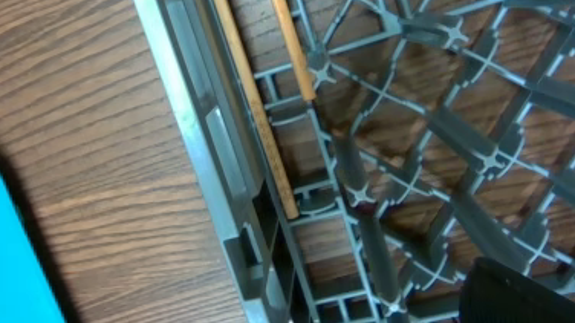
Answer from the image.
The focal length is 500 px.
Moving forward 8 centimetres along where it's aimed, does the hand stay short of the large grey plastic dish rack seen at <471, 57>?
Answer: Yep.
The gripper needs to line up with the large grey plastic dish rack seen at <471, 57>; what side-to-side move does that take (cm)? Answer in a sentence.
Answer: Compared with the fingertips, the large grey plastic dish rack seen at <471, 57> sits off to the side by 13.3 centimetres to the right.
